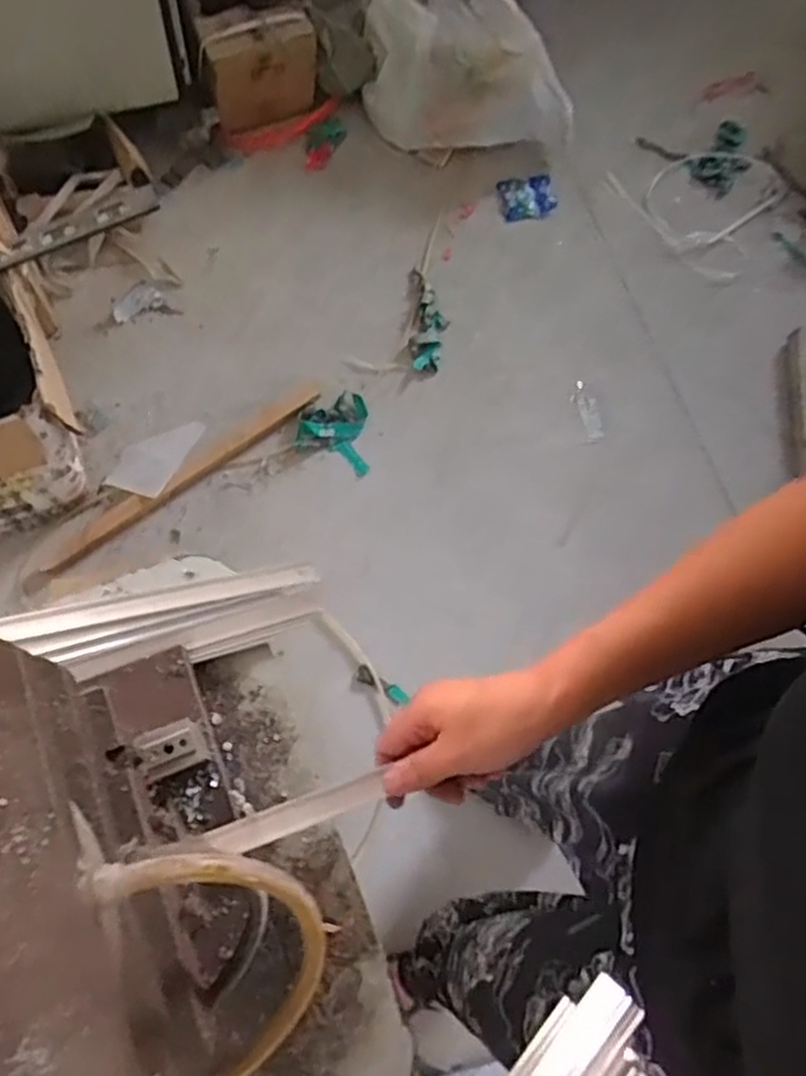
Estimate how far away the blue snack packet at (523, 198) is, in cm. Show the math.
Opposite edges: (499, 207), (556, 198)
Real size ~ 13.2 cm
Size in pixels = sqrt((556 - 499)**2 + (207 - 198)**2) = 58 px
Focal length ~ 760 px
Distance from the camera = focal length * real size / size in pixels = 760 * 13.2 / 58 = 173.0 cm
